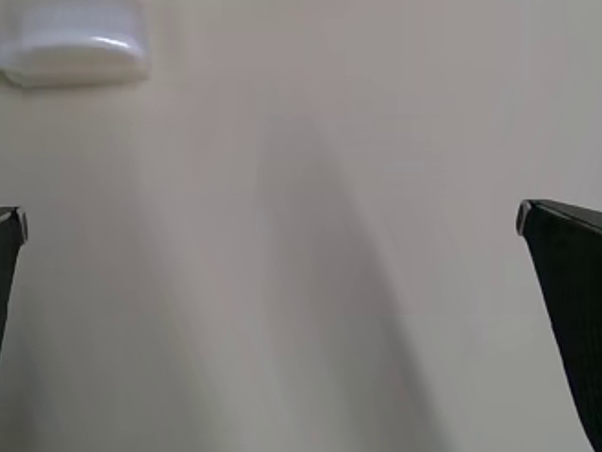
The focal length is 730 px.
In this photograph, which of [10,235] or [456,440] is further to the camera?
[456,440]

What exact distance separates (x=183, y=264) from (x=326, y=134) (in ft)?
0.143

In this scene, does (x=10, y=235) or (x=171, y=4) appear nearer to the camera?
(x=10, y=235)

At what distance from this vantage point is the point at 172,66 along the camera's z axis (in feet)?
0.544

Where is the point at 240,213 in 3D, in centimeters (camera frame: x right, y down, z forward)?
(-1.3, -0.3, 15.6)

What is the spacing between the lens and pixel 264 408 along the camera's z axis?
0.468 feet

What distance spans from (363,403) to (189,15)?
9.8cm

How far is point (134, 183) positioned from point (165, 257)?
0.018 metres

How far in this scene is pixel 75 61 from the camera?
154 millimetres

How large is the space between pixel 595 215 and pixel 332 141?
77 mm

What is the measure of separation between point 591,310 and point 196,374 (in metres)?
0.081

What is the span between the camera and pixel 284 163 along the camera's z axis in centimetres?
16.0

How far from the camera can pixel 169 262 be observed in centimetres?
15.1

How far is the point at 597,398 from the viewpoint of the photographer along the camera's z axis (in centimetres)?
8.7

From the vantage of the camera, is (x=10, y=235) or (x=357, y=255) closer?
(x=10, y=235)

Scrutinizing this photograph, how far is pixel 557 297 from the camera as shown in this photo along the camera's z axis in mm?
97

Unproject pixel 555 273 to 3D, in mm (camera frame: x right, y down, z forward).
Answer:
(33, 6, 97)

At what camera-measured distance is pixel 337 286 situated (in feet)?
0.497

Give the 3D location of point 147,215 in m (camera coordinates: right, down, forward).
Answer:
(-0.033, -0.002, 0.154)

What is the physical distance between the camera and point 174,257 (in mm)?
152
